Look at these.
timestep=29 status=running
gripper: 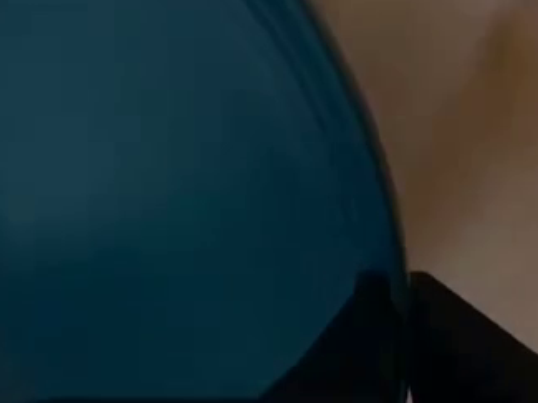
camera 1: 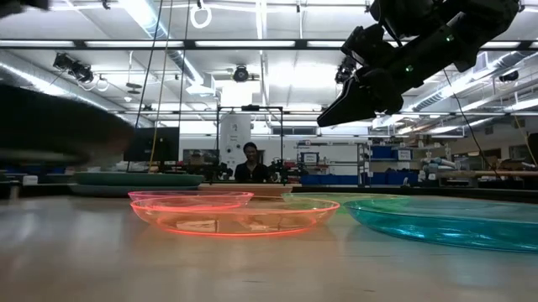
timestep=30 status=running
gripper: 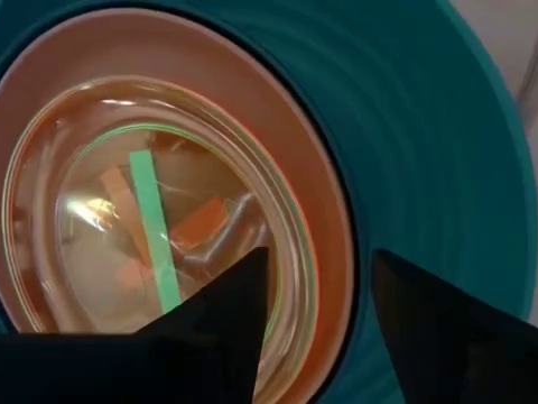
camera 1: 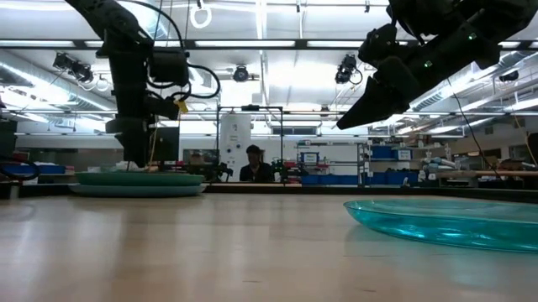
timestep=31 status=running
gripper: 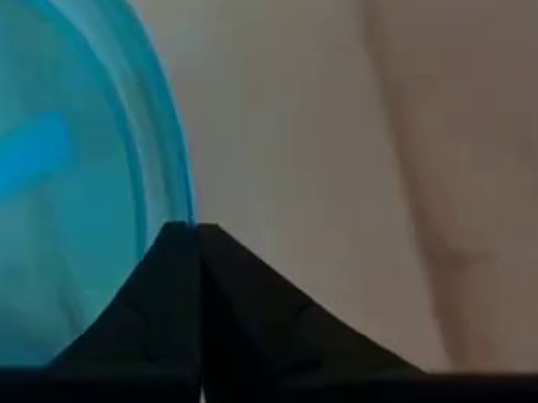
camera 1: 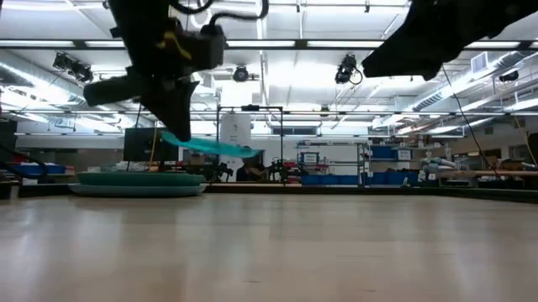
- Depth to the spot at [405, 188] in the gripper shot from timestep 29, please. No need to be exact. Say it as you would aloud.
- seventeen centimetres
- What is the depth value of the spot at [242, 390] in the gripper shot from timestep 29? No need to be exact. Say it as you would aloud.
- fifteen centimetres
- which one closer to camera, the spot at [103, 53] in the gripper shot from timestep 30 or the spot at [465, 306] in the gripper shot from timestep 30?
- the spot at [465, 306] in the gripper shot from timestep 30
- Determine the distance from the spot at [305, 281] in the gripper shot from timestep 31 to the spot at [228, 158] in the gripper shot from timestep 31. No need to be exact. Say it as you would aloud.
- five centimetres
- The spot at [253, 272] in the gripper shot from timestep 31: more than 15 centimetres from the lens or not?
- no
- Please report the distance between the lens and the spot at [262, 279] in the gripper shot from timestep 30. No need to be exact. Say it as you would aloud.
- nine centimetres
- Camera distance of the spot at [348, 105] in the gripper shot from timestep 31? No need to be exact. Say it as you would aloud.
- eighteen centimetres
